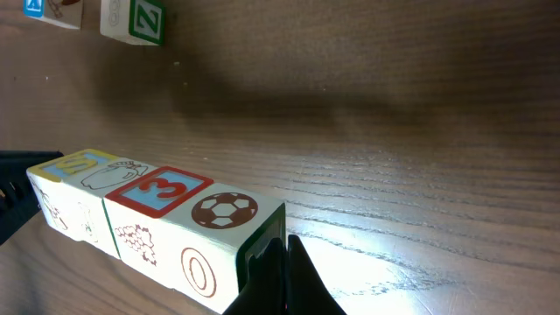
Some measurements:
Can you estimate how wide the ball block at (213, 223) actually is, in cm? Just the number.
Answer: 4.1
